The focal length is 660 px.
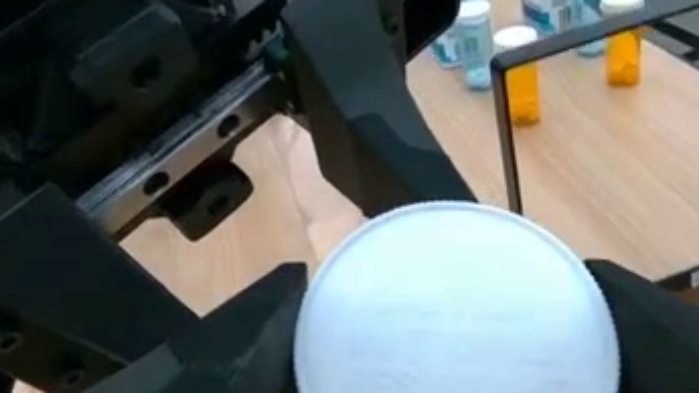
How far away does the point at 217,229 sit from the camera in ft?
1.625

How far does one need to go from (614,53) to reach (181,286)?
33.3 centimetres

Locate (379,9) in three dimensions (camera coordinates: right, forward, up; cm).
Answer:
(0.6, 13.5, 3.9)

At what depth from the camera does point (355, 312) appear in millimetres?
94

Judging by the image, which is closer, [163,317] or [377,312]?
[377,312]

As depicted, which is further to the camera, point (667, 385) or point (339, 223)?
point (339, 223)

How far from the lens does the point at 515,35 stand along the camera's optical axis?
40.0cm

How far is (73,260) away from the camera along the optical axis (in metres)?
0.113

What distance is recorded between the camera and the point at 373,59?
130 millimetres

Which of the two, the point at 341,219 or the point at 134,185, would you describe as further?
the point at 341,219

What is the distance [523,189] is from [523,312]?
0.976 ft

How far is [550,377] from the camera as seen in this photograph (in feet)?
0.286

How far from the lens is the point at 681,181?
34.9 cm

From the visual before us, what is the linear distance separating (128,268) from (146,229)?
41.9cm

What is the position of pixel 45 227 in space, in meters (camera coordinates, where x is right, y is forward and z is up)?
(-0.051, 0.111, -0.005)

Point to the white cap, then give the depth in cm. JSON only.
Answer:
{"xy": [333, 383], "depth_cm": 9.0}

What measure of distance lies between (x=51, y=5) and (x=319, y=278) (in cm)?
7.4

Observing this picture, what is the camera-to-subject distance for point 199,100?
14.4 cm
